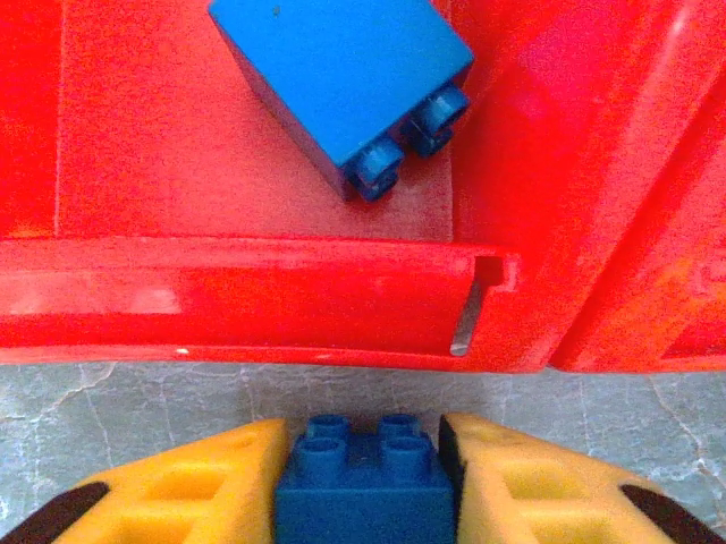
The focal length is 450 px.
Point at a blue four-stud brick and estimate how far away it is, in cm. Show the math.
Location: (363, 499)
Opposite edges: (280, 479), (448, 479)
Apparent size = 448 − 280 = 168 px
Real size ≈ 3.0 cm
Distance from the camera = focal length × real size ÷ apparent size = 450 × 3.0 ÷ 168 = 8.0 cm
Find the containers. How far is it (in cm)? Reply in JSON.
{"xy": [227, 295], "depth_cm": 7.0}
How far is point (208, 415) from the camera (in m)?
0.109
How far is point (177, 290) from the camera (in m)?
0.070
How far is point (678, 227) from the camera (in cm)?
5.2
